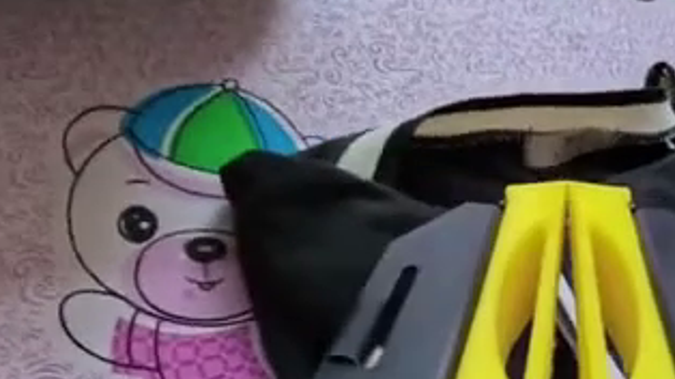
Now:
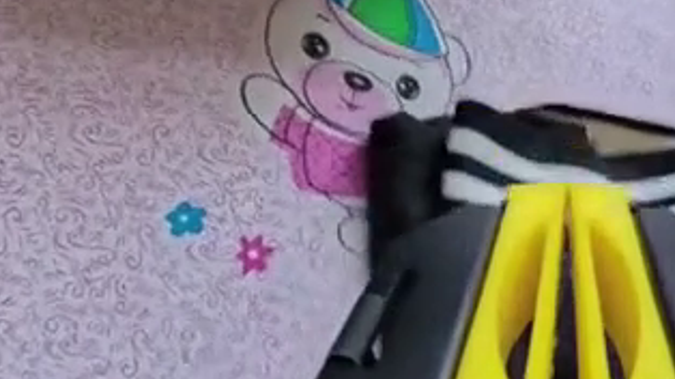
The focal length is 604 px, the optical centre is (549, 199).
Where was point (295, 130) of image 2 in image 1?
[140, 346]
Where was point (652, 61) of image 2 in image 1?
[593, 68]
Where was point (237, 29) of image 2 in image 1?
[35, 240]
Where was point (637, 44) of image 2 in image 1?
[569, 53]
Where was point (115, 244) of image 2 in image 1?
out of view
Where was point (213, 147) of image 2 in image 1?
out of view
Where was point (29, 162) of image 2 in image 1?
out of view
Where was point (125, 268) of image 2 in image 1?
out of view
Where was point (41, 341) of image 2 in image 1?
out of view
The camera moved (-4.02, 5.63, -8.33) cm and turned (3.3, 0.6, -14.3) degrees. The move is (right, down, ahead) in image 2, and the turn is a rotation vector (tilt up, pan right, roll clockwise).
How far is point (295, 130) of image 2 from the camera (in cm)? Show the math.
Same point in image 1: (140, 346)
Lens distortion: too large to triangulate
Estimated depth ~ 26.3 cm
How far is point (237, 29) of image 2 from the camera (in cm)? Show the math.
Same point in image 1: (35, 240)
Lens distortion: too large to triangulate
Estimated depth ~ 25.1 cm
